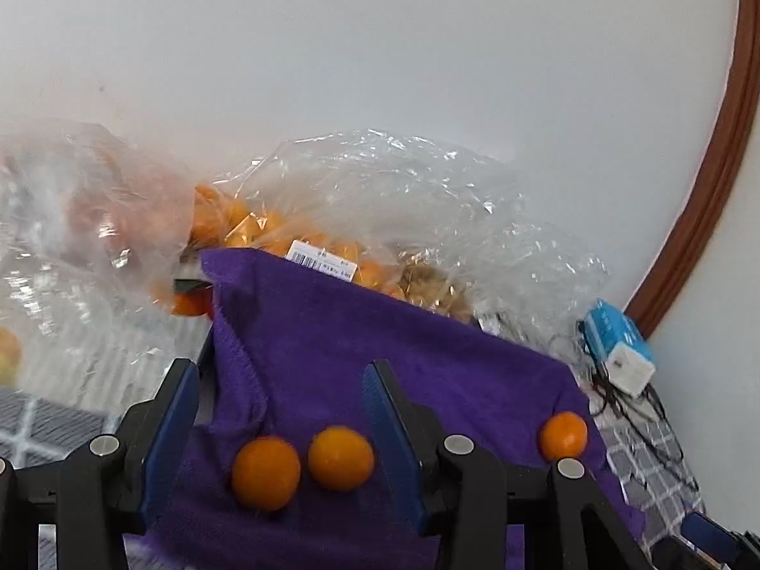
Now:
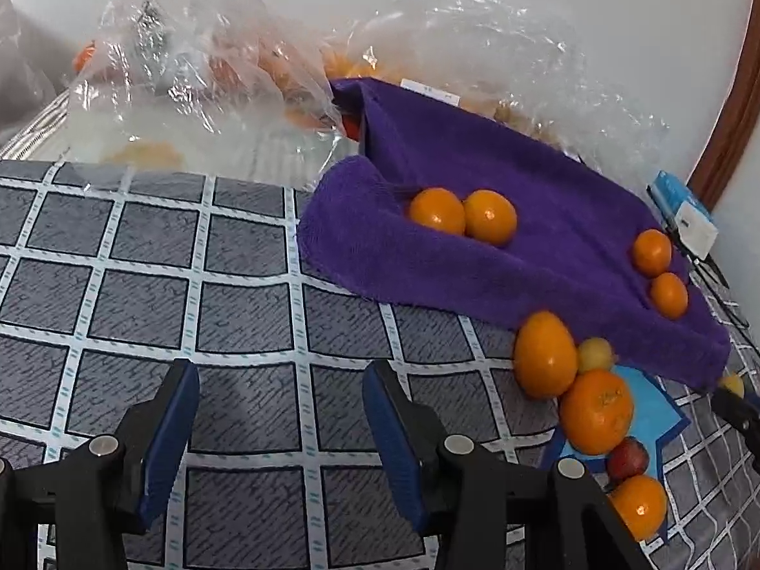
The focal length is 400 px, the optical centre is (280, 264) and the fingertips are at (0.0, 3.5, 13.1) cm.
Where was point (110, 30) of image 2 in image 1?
out of view
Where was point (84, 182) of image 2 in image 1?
out of view
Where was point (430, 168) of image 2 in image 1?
[295, 371]
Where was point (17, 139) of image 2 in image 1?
out of view
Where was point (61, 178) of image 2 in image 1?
out of view
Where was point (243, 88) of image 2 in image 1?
[108, 255]
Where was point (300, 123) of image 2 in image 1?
[162, 303]
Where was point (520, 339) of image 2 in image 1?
out of view
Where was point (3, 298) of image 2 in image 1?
out of view
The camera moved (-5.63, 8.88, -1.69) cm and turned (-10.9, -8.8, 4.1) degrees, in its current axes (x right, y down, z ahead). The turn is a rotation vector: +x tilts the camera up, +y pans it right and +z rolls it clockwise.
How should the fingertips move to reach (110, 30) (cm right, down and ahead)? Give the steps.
Same point in image 1: out of view, so can't triangulate
Depth by eye ≈ 23.1 cm
Right of the camera ≈ -12.2 cm
Down from the camera ≈ -16.7 cm
From the fingertips = (right, down, depth) − fingertips = (-12.2, -16.7, 23.1) − (0.0, 3.5, 13.1) = (-12.2, -20.2, 10.0) cm
Between the fingers? no
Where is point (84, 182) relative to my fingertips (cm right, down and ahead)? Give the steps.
Same point in image 1: out of view, so can't triangulate
Depth by eye ≈ 18.5 cm
Right of the camera ≈ -10.1 cm
Down from the camera ≈ -4.2 cm
From the fingertips = (right, down, depth) − fingertips = (-10.1, -4.2, 18.5) − (0.0, 3.5, 13.1) = (-10.1, -7.7, 5.4) cm
Between the fingers? no
